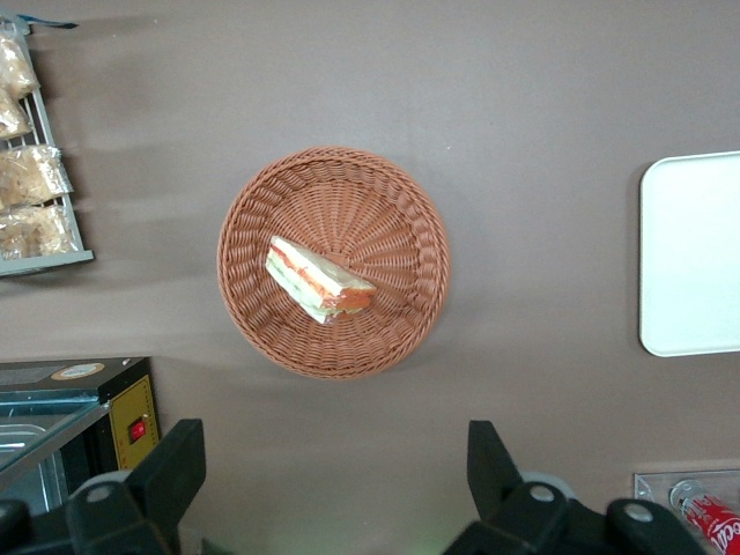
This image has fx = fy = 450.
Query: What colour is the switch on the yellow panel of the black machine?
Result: Red
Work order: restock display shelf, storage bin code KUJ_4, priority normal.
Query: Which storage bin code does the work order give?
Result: KUJ_4
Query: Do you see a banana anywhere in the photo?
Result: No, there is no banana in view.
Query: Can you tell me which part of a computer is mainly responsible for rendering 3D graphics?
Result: The graphics card (GPU)
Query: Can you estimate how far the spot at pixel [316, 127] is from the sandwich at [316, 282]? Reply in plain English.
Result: My estimate is 21.7cm.
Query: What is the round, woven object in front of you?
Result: A wicker basket
